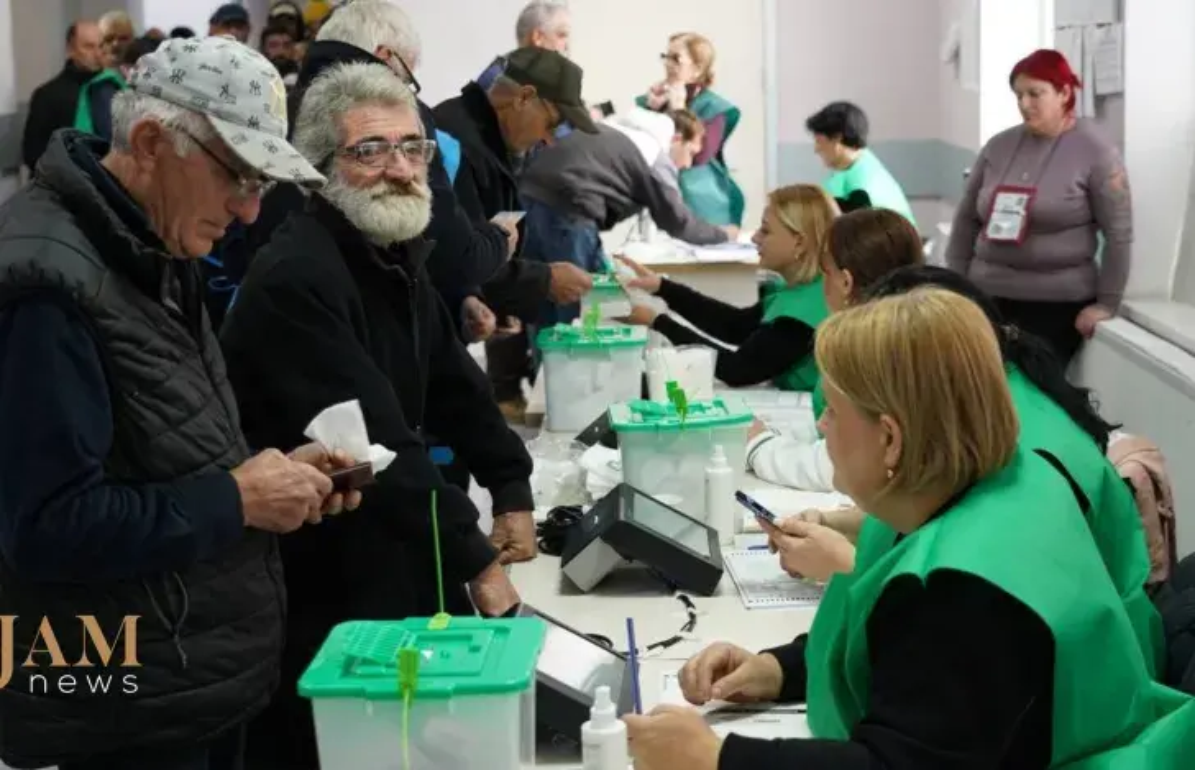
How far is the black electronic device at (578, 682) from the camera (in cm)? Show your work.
Edge pixels: (538, 610), (539, 740)
Real span ≈ 15.6 cm
Apparent span = √((539 − 538)² + (740 − 610)²) = 130 px
Focal length ≈ 1490 px
Distance = focal length × real span / apparent span = 1490 × 15.6 / 130 = 178.8 cm
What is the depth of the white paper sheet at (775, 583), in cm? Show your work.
Edge pixels: (736, 589), (823, 585)
Real span ≈ 14.2 cm
Apparent span = √((823 − 736)² + (589 − 585)²) = 87 px
Distance = focal length × real span / apparent span = 1490 × 14.2 / 87 = 243.2 cm
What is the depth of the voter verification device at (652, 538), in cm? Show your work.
Edge pixels: (561, 554), (722, 554)
Real span ≈ 25.2 cm
Apparent span = 722 − 561 = 161 px
Distance = focal length × real span / apparent span = 1490 × 25.2 / 161 = 233.2 cm
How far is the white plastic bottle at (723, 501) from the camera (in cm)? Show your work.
Edge pixels: (720, 445), (722, 545)
Real span ≈ 17.7 cm
Apparent span = √((722 − 720)² + (545 − 445)²) = 100 px
Distance = focal length × real span / apparent span = 1490 × 17.7 / 100 = 263.7 cm
